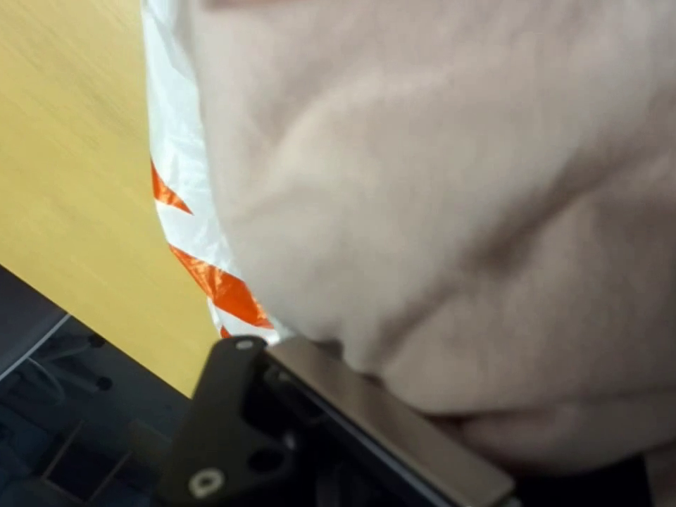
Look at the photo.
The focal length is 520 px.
depth of the spot at pixel (76, 479): 282.6 centimetres.
the spot at pixel (14, 307) camera distance: 57.9 centimetres.
farther from camera (the spot at pixel (270, 451) vs the spot at pixel (98, 236)): The spot at pixel (98, 236).
the spot at pixel (515, 404) depth estimate: 8.5 centimetres.
sensor-to-spot at pixel (48, 386) distance: 259.5 centimetres.
the spot at pixel (104, 98) camera distance: 36.4 centimetres.
